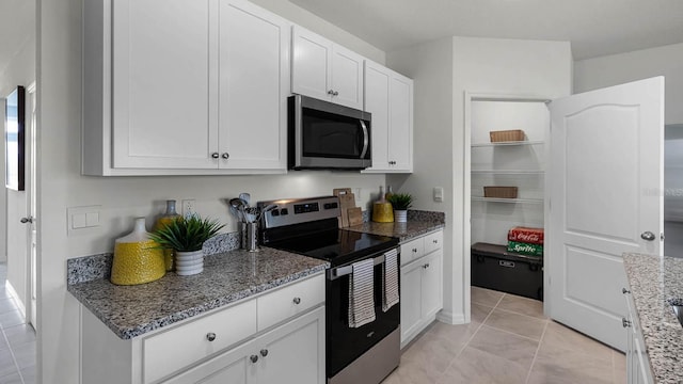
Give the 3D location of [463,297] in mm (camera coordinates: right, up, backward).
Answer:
(1085, -933, -3059)

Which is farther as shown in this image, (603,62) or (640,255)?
(603,62)

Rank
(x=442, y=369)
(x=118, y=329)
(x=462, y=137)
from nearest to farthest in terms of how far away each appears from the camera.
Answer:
(x=118, y=329), (x=442, y=369), (x=462, y=137)

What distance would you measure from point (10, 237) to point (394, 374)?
14.9 ft

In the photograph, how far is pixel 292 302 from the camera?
5.10 feet

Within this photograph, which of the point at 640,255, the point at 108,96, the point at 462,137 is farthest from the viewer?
the point at 462,137

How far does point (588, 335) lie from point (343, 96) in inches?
107

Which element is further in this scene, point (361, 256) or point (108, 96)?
point (361, 256)

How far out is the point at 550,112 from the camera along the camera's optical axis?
3061mm

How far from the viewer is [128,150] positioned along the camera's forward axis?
132 centimetres

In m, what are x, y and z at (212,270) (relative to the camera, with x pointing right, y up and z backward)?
(-0.59, -0.36, -1.59)

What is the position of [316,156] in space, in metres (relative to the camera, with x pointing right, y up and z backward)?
(-0.15, 0.21, -2.05)

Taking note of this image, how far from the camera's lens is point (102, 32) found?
1.26m

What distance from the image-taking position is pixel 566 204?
294 centimetres

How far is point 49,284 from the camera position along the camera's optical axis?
4.50ft

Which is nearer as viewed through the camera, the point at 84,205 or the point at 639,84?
the point at 84,205

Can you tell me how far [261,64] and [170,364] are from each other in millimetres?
1406

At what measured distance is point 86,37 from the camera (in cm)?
139

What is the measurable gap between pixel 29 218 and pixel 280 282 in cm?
262

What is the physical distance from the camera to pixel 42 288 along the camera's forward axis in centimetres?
135

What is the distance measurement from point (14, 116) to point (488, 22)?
4.63 meters

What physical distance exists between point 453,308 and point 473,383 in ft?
2.95

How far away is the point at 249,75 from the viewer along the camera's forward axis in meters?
1.74
